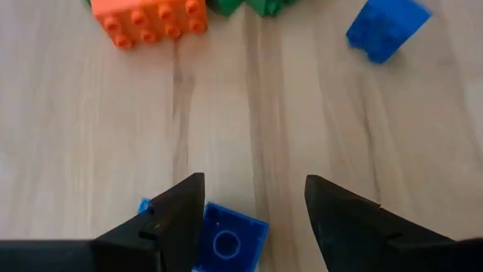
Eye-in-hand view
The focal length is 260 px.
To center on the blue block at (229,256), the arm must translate left.
